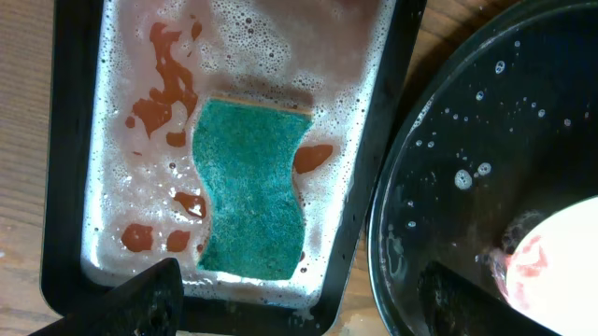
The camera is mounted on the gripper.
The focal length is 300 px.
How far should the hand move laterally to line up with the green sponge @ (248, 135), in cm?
left 3.2
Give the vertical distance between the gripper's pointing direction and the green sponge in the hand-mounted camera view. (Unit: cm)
up 0.7
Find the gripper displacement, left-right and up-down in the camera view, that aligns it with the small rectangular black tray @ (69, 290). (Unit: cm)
left 15.6, then down 9.2
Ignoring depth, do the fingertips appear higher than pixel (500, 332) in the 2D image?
yes
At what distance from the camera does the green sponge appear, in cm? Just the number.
18.9
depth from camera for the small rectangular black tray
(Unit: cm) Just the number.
20.3
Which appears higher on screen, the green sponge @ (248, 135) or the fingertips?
the green sponge @ (248, 135)
